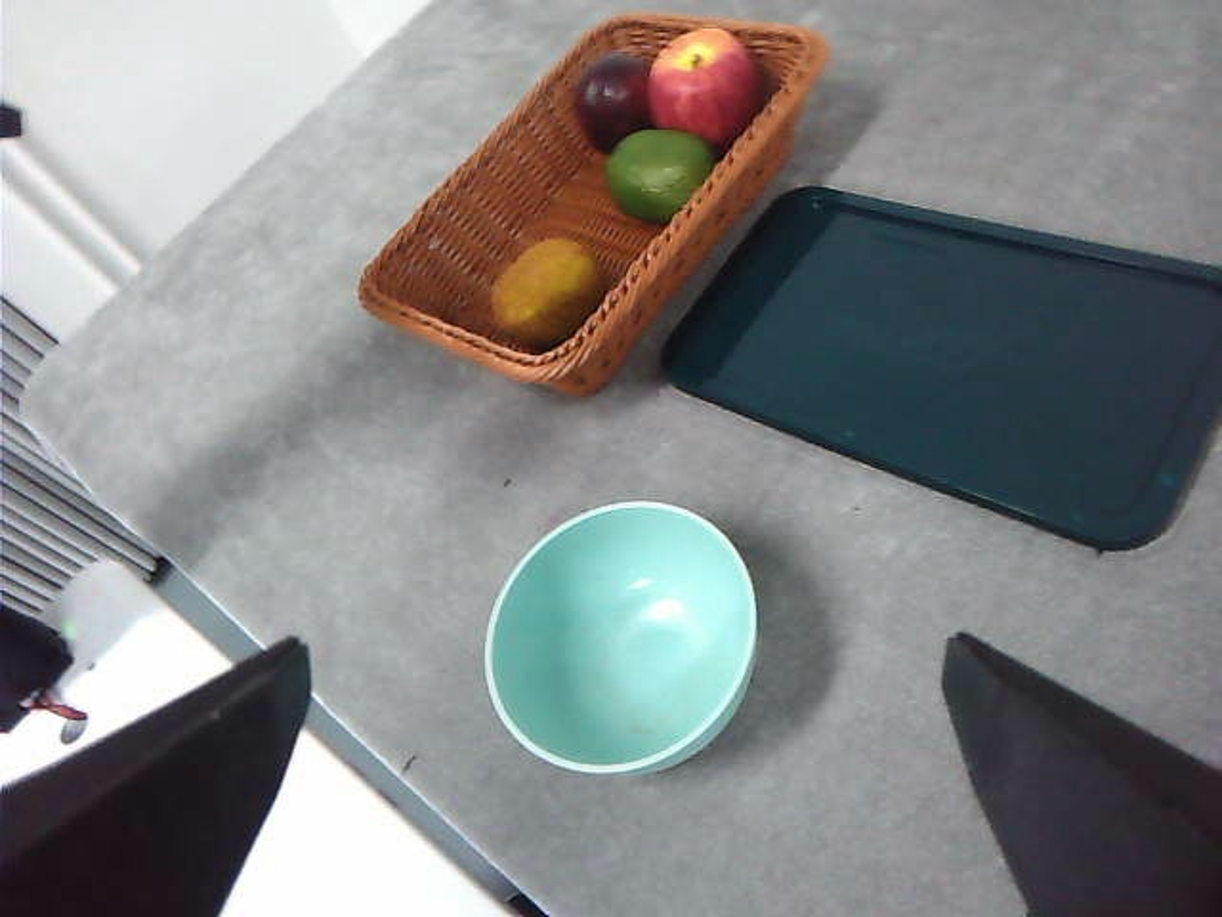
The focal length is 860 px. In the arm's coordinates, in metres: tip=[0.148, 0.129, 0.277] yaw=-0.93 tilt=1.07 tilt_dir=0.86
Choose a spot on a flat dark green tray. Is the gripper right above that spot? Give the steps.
Flat dark green tray: pixel (955, 354)
Spot straight below the gripper: below the image
Gap right in the image ~ 0.083 m
Gap up in the image ~ 0.260 m
Image right, in the arm's axes = (cos(yaw), sin(yaw)) = (cos(-0.93), sin(-0.93)) = (0.598, -0.802)
Image up, in the arm's axes = (-sin(yaw), cos(yaw)) = (0.802, 0.598)
Move = gap right * image right + gap up * image up = 0.083 * (0.598, -0.802) + 0.260 * (0.802, 0.598) = (0.258, 0.089) m
Target = tip + move = (0.148, 0.129) + (0.258, 0.089) = (0.406, 0.218) m
Distance to move = sqrt(0.258**2 + 0.089**2) = 0.273 m
Lined up (within 0.02 m)? 0.273 >= 0.02, so no
